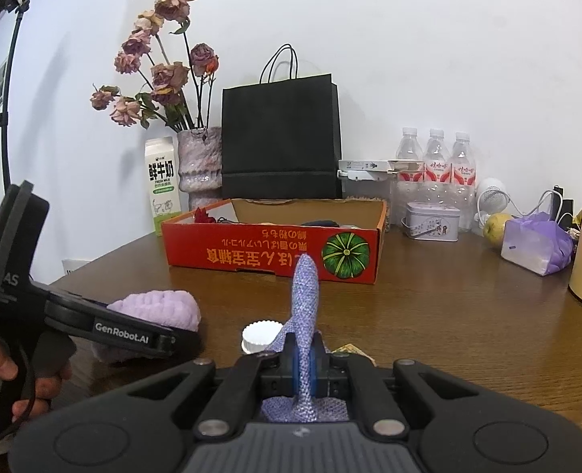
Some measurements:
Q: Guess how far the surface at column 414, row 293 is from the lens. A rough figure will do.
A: 32 centimetres.
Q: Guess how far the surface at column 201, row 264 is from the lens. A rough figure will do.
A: 43 centimetres.
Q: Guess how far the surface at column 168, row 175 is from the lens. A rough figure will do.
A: 64 centimetres.
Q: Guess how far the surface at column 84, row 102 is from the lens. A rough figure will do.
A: 83 centimetres.
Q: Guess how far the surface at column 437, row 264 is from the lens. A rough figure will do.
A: 41 centimetres.
